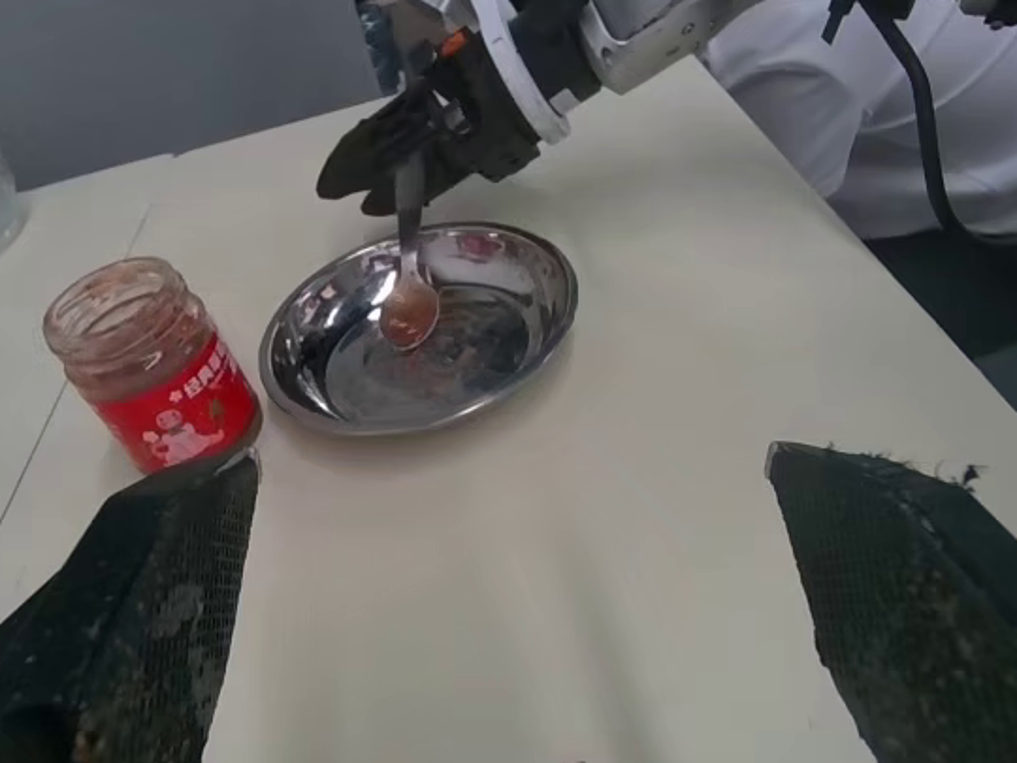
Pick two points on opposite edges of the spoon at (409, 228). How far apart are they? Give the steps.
Physical size ~ 9.0 cm
Edge pixels: (409, 159), (409, 349)
Size in the image = 349 - 159 = 190 px
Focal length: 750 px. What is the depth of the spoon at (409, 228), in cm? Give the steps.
Distance = focal length * physical size / size in the image = 750 * 9.0 / 190 = 35.5 cm
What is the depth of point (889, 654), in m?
0.07
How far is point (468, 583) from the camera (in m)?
0.24
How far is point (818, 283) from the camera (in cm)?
31.0
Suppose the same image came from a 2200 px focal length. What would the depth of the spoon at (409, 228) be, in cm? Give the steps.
Distance = focal length * physical size / size in the image = 2200 * 9.0 / 190 = 104.2 cm
